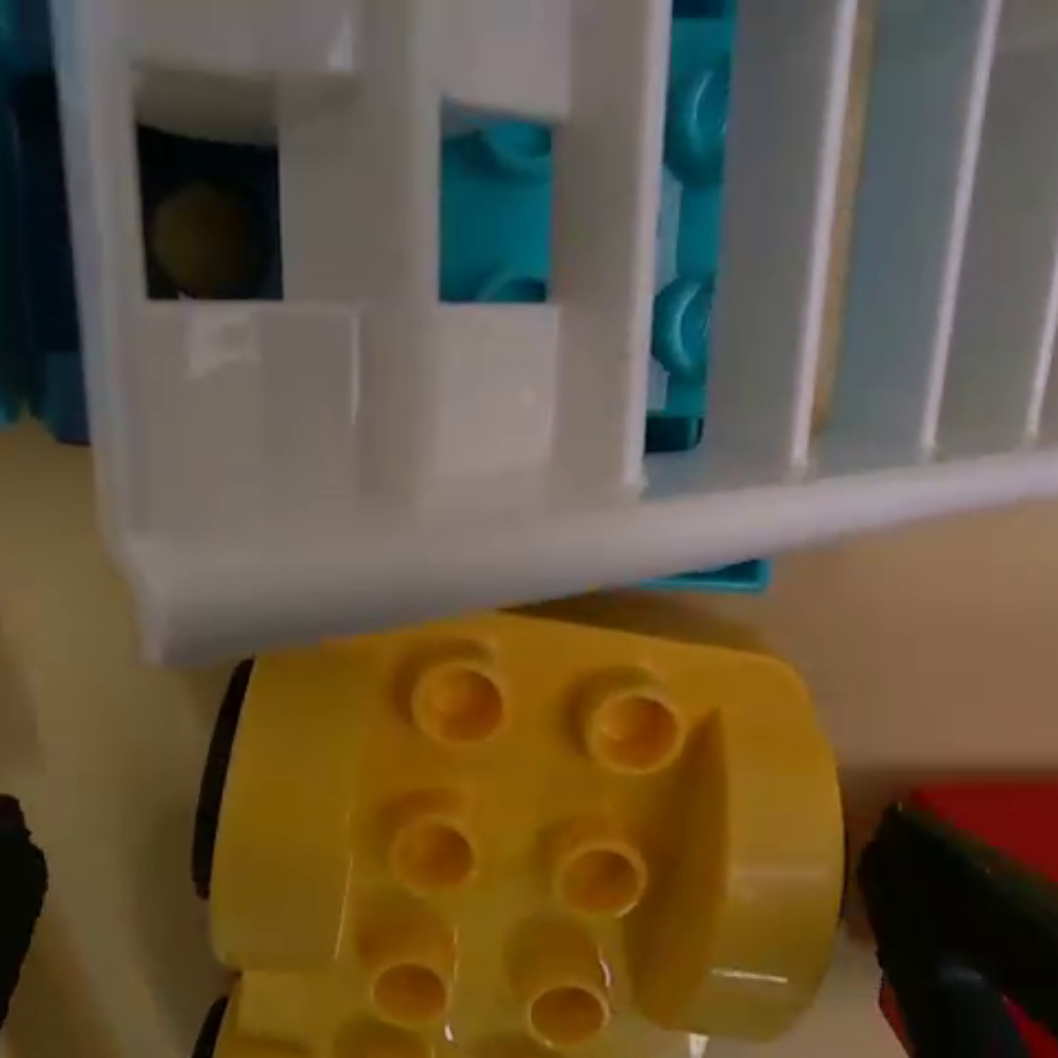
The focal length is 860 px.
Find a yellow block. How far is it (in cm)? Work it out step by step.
Position in the image: (510, 832)
Opposite edges: (218, 838), (840, 832)
Span in pixels = √((840 - 218)² + (838 - 832)²) = 622 px
True span ≈ 5.7 cm
Depth = focal length × true span / span in pixels = 860 × 5.7 / 622 = 7.9 cm
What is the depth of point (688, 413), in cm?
7.5
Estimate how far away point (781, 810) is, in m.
0.078
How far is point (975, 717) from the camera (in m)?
0.106
